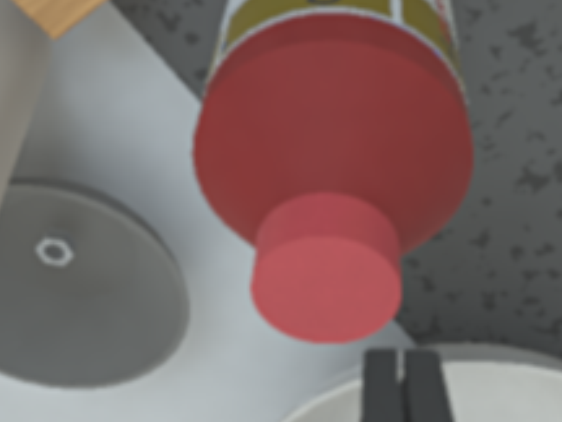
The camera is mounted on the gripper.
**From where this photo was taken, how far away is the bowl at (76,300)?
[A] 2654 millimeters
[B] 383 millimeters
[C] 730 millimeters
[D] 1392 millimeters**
[B] 383 millimeters

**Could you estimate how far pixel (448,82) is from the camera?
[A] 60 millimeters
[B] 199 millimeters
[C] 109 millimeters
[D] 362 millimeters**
[B] 199 millimeters

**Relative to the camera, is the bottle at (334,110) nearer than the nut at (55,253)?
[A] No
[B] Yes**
[B] Yes

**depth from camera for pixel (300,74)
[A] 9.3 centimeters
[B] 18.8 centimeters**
[B] 18.8 centimeters

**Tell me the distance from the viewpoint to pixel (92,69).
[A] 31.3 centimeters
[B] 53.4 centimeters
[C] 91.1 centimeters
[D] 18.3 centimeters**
[A] 31.3 centimeters

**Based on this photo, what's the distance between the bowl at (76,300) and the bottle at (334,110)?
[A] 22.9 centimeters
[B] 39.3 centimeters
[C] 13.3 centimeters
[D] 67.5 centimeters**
[A] 22.9 centimeters

